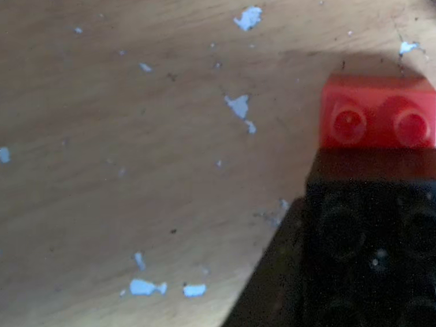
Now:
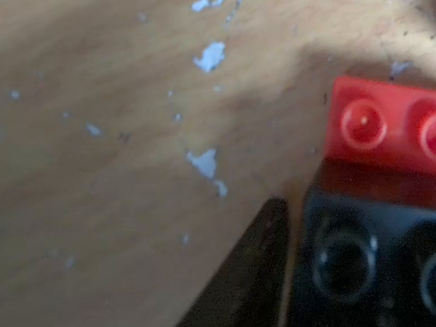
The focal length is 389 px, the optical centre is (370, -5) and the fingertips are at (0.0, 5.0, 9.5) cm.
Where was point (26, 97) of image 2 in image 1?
[87, 34]
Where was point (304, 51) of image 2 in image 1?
[329, 24]
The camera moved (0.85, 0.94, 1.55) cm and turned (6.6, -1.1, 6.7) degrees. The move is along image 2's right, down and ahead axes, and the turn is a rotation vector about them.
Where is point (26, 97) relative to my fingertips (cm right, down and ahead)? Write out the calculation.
In image 1: (87, 34)
Lens distortion: small
With the camera's turn undone = (87, 34) rotated by (-6.6, 1.1, -6.7) degrees = (101, 112)
Disparity in x = 101 - 26 = 75 px
Pixels from centre = 101 - 370 = -269 px
Depth = (focal length * move right - pixels from centre * move ahead) / disparity = (389 * 0.85 - (-269) * 1.55) / 75 = (330.65 - (-416.95)) / 75 = 747.6 / 75 = 10.0 cm
Right of the camera = (x - centre x) * depth / focal length = (26 - 370) * 10.0 / 389 = -8.8 cm
Down from the camera = (y - centre y) * depth / focal length = (97 - (-5)) * 10.0 / 389 = 2.6 cm
From the fingertips = (right, down, depth) - fingertips = (-8.8, 2.6, 10.0) - (0.0, 5.0, 9.5) = (-8.8, -2.4, 0.5) cm
Would the fingertips close on that exact spot? no
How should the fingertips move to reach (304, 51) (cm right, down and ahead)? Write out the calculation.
In image 1: (329, 24)
Lens distortion: small
With the camera's turn undone = (329, 24) rotated by (-6.6, 1.1, -6.7) degrees = (342, 74)
Disparity in x = 342 - 304 = 38 px
Pixels from centre = 342 - 370 = -28 px
Depth = (focal length * move right - pixels from centre * move ahead) / disparity = (389 * 0.85 - (-28) * 1.55) / 38 = (330.65 - (-43.4)) / 38 = 374.05 / 38 = 9.8 cm
Right of the camera = (x - centre x) * depth / focal length = (304 - 370) * 9.8 / 389 = -1.7 cm
Down from the camera = (y - centre y) * depth / focal length = (51 - (-5)) * 9.8 / 389 = 1.4 cm
From the fingertips = (right, down, depth) - fingertips = (-1.7, 1.4, 9.8) - (0.0, 5.0, 9.5) = (-1.7, -3.6, 0.3) cm
Would the fingertips close on that exact spot? no
